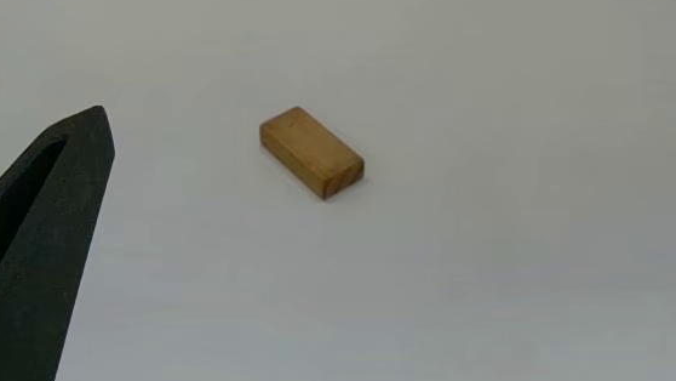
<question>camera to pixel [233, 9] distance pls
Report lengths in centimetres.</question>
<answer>57.1 cm</answer>
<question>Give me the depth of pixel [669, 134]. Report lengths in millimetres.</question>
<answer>470 mm</answer>
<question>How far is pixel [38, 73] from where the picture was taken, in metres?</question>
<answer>0.509 m</answer>
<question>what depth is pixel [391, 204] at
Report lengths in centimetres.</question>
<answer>42.4 cm</answer>
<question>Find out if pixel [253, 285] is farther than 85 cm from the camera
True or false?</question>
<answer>false</answer>
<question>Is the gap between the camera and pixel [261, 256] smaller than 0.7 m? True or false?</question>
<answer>true</answer>
